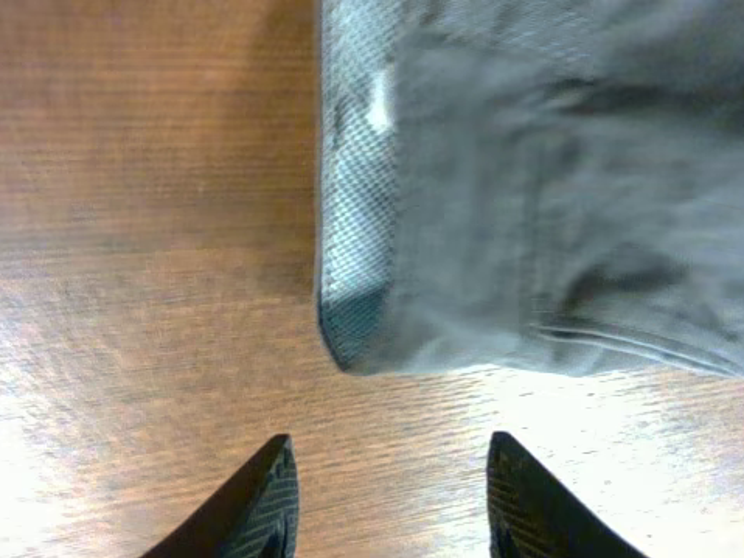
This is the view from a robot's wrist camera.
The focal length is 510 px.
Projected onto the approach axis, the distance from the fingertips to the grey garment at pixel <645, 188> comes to 6.5 centimeters.
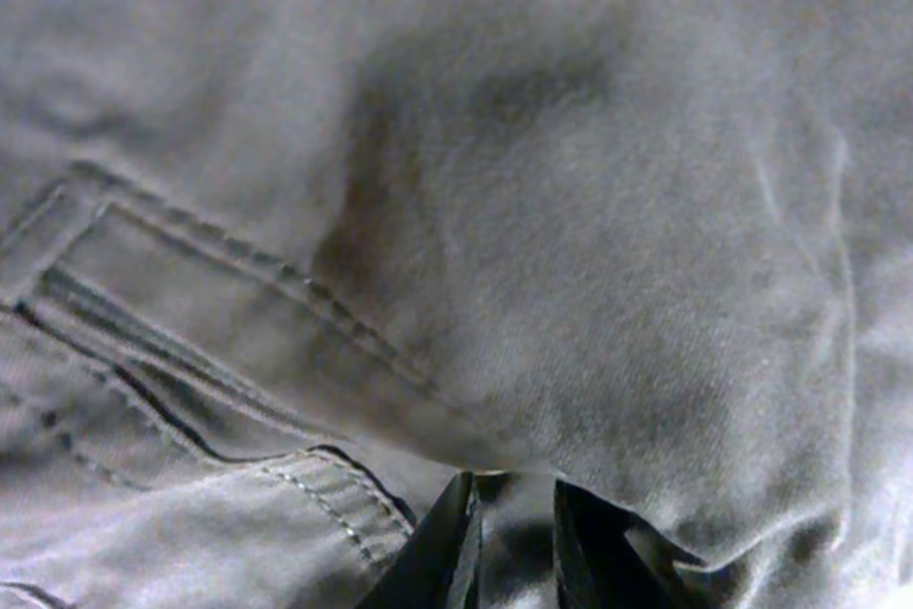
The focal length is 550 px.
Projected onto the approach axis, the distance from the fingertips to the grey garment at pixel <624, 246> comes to 2.3 centimeters.
